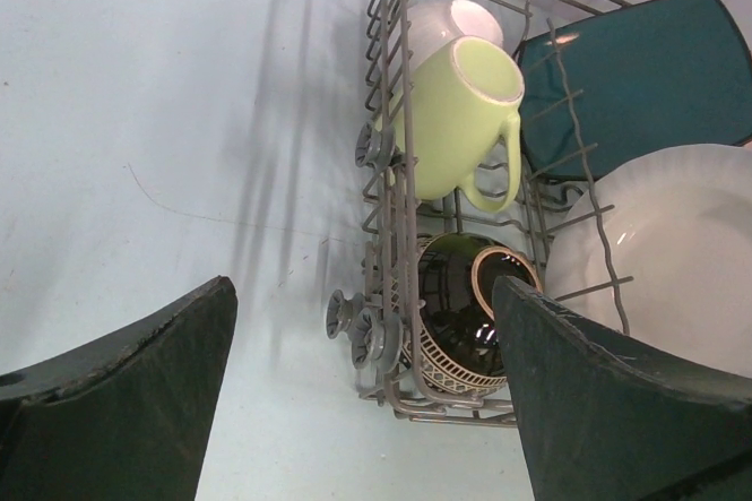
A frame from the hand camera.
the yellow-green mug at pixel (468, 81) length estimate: 11.1 centimeters.
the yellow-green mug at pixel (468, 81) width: 7.1 centimeters.
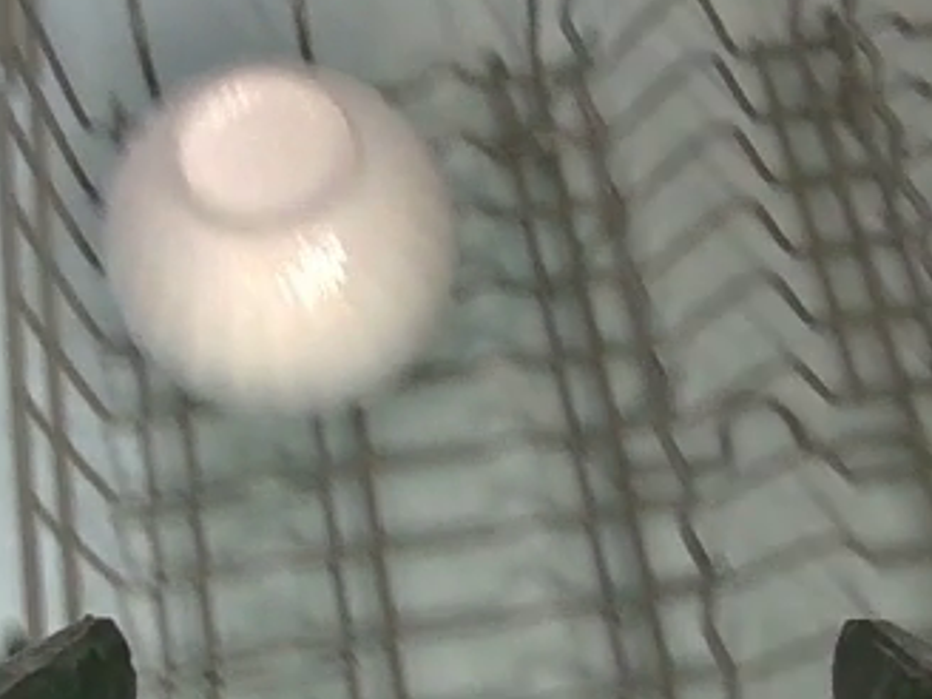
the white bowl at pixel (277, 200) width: 10.3 centimeters.
